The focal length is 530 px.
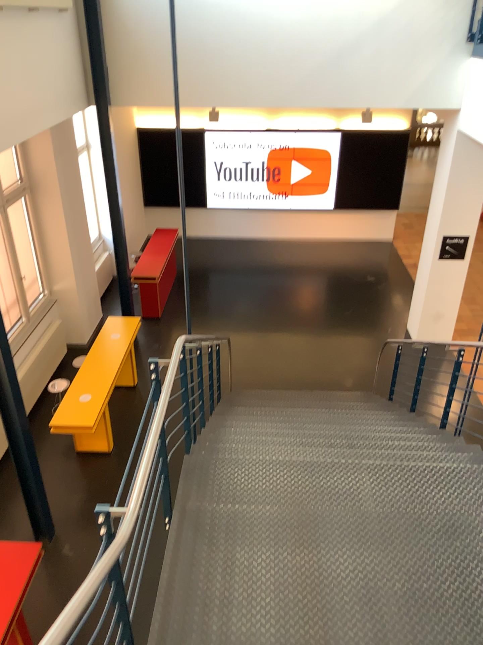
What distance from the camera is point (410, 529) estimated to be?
2934 millimetres

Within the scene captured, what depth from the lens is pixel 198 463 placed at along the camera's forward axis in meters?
3.45

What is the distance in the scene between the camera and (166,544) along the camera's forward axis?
9.27ft

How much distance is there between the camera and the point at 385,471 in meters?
3.33

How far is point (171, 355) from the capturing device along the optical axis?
104 inches

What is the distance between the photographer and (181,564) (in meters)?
2.75

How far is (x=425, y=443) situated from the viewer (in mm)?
4031

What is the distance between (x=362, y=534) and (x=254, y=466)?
830mm

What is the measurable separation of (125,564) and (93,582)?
90 cm

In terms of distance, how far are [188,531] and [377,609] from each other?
3.40ft

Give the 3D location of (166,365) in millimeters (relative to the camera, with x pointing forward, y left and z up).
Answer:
(2602, 363, -243)

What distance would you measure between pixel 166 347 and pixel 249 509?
1097mm

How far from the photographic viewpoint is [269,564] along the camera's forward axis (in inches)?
108

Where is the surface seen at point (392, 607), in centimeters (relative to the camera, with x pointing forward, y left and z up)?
(255, -73, -139)

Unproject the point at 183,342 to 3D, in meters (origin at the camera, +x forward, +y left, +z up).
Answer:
(2.84, 0.30, -0.14)

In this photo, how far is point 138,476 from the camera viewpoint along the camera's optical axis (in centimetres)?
206
